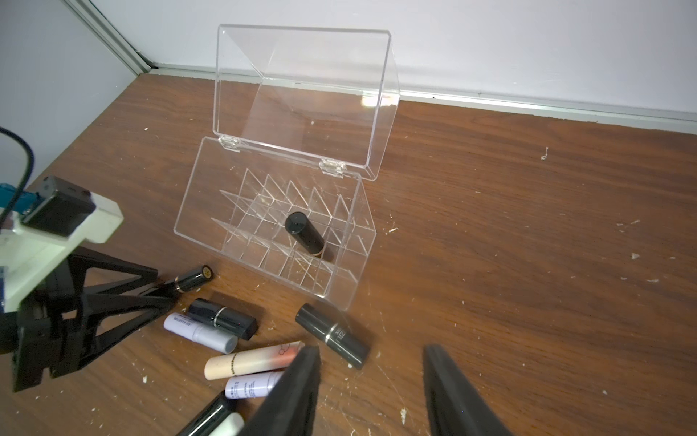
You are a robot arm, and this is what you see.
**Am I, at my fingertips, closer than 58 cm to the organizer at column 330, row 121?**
Yep

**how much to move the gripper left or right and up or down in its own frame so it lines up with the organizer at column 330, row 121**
4.9 cm to the left, then 4.2 cm up

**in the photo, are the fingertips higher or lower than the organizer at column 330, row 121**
Lower

